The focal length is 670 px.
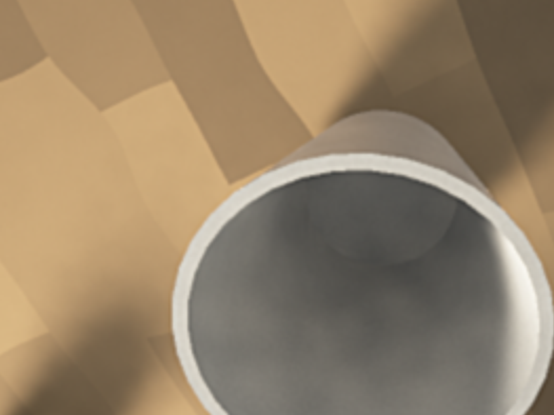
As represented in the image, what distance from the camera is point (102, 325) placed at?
0.255 m

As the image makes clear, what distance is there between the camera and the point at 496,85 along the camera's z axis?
19.7cm

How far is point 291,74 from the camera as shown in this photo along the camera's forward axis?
0.209 m

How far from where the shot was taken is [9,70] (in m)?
0.227

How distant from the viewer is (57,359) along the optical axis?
264 millimetres

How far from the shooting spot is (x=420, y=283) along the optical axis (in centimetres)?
20.4

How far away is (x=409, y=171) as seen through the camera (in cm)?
12.1

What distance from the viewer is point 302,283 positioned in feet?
0.649

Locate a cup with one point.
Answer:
[365,308]
